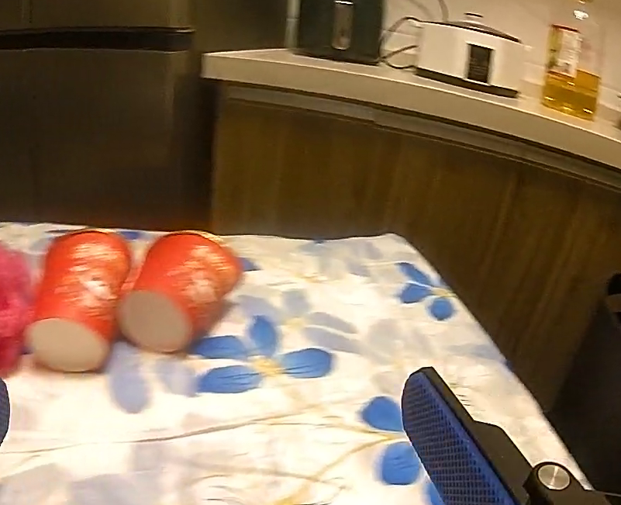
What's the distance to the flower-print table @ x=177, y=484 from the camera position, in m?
0.223 metres.
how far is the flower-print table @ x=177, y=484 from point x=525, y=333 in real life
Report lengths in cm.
90.1 centimetres.
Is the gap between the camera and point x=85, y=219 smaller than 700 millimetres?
No.
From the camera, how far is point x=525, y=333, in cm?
94.8 centimetres.
